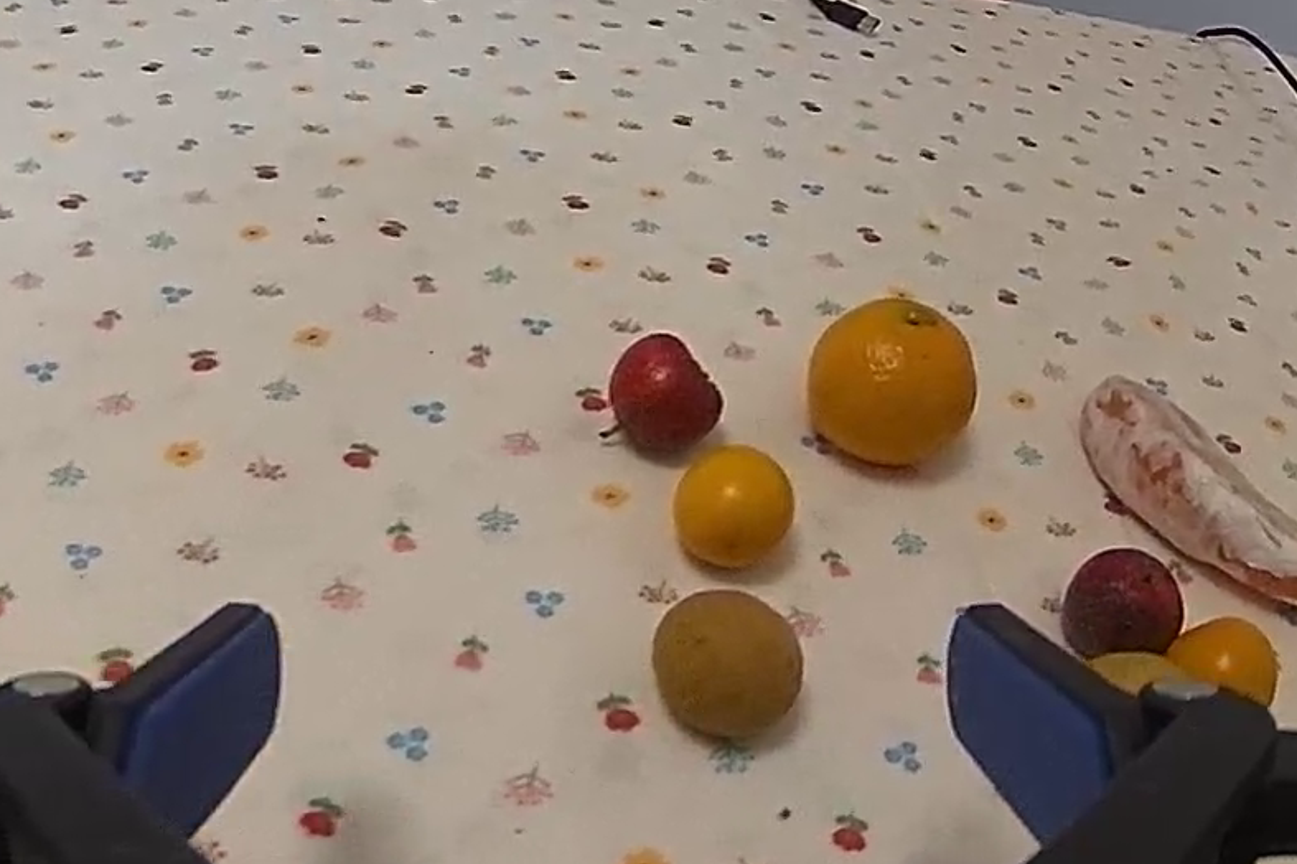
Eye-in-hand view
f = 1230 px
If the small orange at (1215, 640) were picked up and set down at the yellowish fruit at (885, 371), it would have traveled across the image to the left.
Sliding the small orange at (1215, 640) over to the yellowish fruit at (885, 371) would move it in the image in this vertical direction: up.
